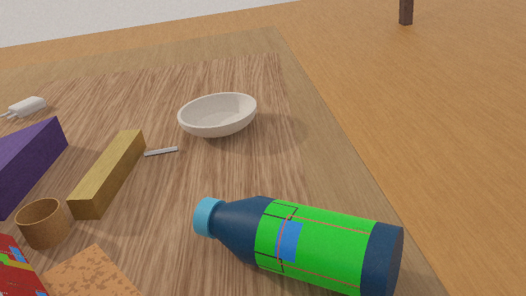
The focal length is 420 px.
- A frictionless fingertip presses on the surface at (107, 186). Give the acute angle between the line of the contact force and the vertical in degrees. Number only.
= 89
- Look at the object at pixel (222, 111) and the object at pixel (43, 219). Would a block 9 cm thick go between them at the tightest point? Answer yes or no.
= Yes
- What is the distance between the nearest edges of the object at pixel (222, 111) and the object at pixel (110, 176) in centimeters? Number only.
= 4
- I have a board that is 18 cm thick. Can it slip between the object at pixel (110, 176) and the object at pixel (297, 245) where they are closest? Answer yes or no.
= No
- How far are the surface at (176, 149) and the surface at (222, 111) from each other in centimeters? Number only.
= 9
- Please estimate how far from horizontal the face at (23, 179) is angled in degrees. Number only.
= 90
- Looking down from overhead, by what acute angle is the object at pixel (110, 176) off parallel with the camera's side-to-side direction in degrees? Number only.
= 84
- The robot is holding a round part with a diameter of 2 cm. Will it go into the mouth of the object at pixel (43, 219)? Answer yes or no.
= Yes
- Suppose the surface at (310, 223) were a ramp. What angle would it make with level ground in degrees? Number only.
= 12
